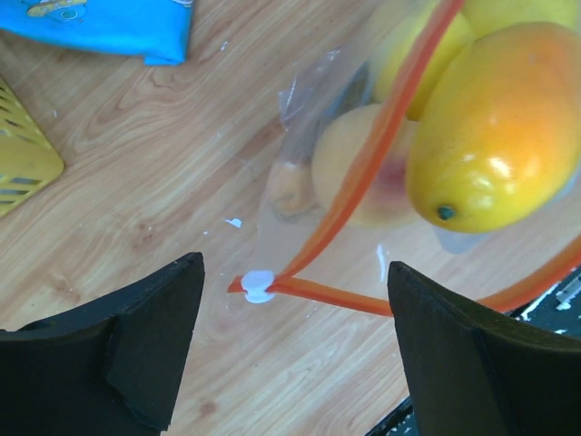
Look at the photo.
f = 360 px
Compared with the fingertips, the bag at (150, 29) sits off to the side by 4.9 in to the left.
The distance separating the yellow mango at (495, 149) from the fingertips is 3.5 in.
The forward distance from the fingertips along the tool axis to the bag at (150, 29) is 8.9 in.
